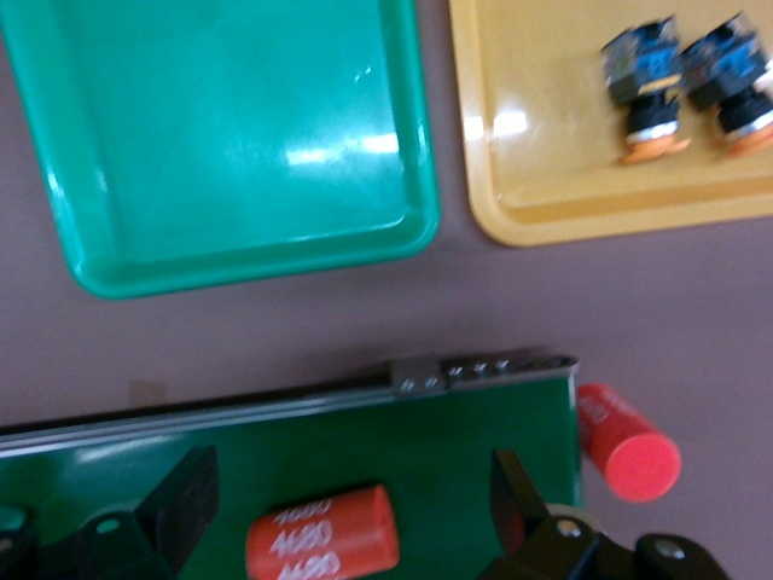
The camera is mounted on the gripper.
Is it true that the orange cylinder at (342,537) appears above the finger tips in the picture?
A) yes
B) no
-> B) no
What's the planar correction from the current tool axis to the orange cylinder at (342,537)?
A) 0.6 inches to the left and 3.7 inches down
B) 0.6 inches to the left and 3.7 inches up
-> A) 0.6 inches to the left and 3.7 inches down
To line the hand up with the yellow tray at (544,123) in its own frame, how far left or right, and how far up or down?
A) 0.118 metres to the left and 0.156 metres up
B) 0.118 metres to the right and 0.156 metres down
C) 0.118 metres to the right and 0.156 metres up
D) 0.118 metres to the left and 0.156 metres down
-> C) 0.118 metres to the right and 0.156 metres up
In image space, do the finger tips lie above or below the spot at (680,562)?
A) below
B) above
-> B) above
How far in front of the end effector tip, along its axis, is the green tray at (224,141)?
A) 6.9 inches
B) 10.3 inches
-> A) 6.9 inches
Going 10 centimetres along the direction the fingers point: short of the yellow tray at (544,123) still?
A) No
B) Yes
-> B) Yes
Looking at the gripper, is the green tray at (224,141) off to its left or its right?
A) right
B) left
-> B) left
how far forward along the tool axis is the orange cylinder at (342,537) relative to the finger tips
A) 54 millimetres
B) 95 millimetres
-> B) 95 millimetres
